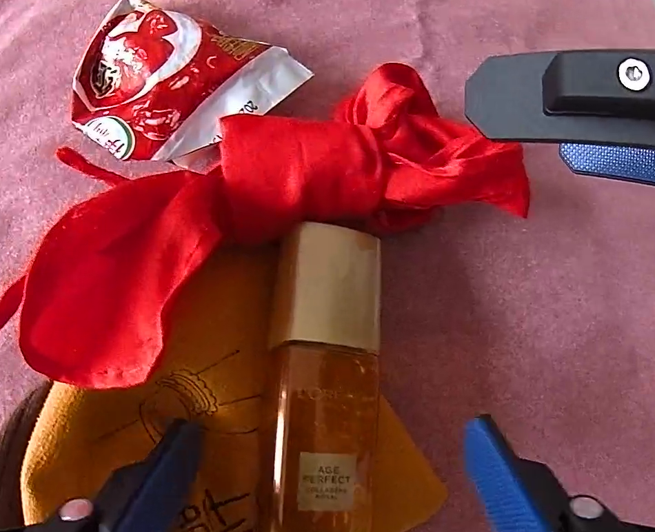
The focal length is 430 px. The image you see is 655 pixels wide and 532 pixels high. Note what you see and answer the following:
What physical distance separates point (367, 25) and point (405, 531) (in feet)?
0.70

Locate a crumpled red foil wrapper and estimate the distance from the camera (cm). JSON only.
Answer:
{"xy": [166, 82], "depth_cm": 12.4}

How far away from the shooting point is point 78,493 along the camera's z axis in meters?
0.08

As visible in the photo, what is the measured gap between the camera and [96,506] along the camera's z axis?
6.5cm

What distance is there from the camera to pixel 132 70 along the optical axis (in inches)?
5.01

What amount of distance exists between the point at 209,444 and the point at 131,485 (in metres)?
0.03

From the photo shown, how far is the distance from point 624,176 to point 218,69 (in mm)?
135

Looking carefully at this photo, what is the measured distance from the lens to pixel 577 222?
0.573ft

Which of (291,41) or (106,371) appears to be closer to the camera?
(106,371)

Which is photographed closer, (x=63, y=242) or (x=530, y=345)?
(x=63, y=242)

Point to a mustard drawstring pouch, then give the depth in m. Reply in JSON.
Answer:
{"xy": [194, 516], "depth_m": 0.090}

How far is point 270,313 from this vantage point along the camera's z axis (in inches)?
4.59

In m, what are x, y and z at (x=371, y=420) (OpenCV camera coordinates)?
(0.012, 0.041, 0.107)

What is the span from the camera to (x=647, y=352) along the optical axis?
170 mm

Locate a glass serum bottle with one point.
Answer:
(328, 447)

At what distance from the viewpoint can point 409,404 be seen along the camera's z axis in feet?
0.46

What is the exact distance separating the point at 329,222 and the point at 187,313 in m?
0.05

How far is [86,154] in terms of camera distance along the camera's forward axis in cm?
14.0

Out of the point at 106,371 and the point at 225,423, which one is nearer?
the point at 106,371

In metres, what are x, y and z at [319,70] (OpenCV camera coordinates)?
(-0.003, -0.082, 0.165)

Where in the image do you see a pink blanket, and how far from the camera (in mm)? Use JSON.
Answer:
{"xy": [607, 371], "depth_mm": 160}
